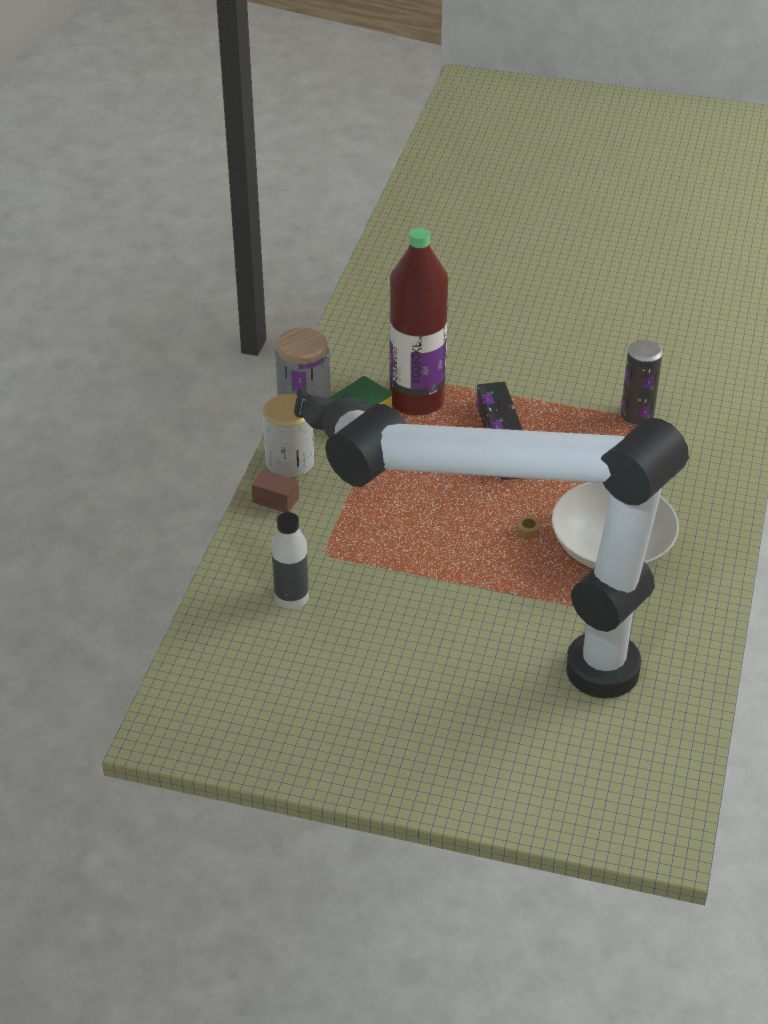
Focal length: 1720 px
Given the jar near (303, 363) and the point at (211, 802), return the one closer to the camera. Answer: The jar near (303, 363)
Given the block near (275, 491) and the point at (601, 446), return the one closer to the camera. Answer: The point at (601, 446)
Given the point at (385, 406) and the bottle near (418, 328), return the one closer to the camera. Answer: The point at (385, 406)
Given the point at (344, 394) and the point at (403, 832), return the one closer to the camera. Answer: The point at (403, 832)
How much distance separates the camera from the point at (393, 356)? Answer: 8.7 ft
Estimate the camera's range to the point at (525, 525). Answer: 8.3 ft
